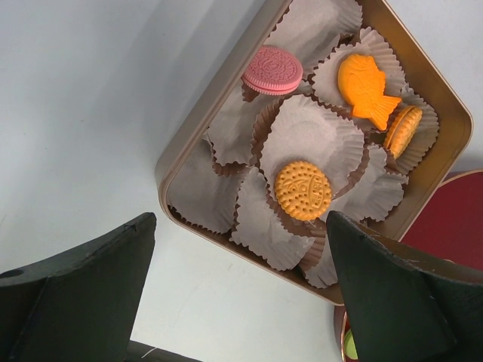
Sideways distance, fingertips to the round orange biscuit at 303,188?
Around 4.9cm to the right.
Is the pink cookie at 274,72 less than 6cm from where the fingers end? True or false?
False.
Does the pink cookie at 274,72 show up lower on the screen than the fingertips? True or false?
False.
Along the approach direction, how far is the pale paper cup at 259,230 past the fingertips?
4.0cm along the approach axis.
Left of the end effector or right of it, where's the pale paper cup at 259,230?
right
